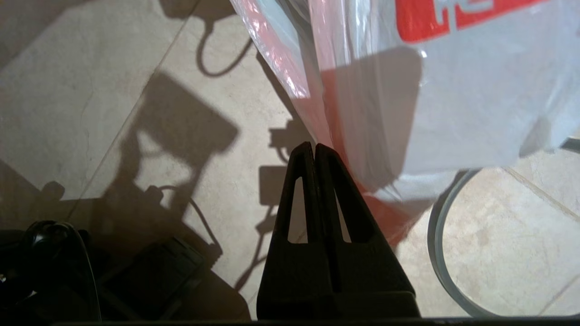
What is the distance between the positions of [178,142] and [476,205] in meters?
0.41

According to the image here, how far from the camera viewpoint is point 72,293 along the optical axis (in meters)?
0.24

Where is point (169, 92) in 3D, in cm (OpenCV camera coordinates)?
(-17.4, -10.3, 41.9)

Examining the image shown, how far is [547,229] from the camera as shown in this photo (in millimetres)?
363

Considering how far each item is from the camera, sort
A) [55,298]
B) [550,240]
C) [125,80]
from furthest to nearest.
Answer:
[125,80]
[550,240]
[55,298]

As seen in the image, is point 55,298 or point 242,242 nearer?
point 55,298

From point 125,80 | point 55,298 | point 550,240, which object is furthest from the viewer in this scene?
point 125,80

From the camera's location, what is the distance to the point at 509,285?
376 millimetres

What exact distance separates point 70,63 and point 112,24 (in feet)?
0.30

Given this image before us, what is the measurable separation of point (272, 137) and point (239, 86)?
84 mm

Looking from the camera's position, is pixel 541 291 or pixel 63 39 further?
pixel 63 39

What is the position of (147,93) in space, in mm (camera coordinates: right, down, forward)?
(-208, -102, 424)

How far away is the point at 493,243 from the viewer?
0.37 m

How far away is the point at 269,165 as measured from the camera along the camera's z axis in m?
0.41

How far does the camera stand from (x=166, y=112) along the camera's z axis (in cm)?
42.3

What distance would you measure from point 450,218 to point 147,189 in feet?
1.41

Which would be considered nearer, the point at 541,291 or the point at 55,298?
the point at 55,298

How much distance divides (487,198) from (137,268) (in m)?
0.43

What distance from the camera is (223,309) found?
0.44m

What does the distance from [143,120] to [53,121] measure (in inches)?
6.10

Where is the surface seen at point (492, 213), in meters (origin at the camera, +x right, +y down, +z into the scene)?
(0.258, 0.064, 0.371)

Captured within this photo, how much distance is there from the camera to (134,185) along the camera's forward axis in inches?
17.38

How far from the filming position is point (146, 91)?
0.42 m
